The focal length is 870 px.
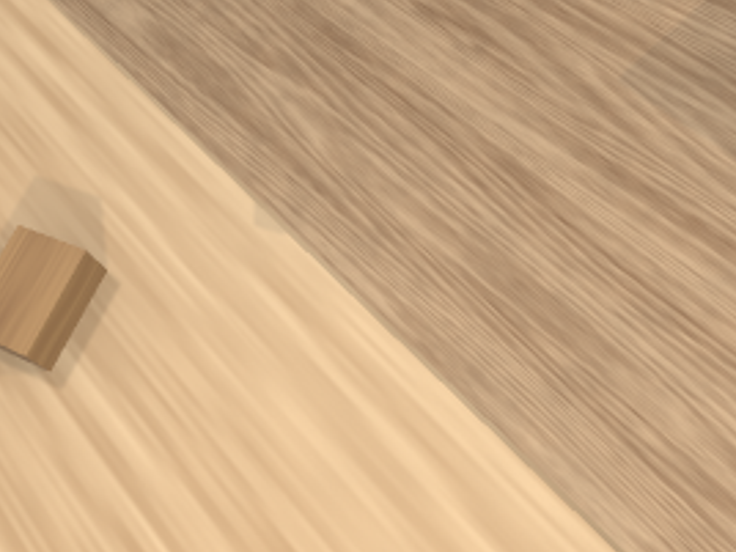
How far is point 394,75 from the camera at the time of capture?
50.14 inches

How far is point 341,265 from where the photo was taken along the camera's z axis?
115.8cm

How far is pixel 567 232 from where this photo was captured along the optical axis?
112.2 cm

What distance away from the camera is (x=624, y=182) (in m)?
1.137

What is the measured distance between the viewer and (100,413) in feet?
0.878
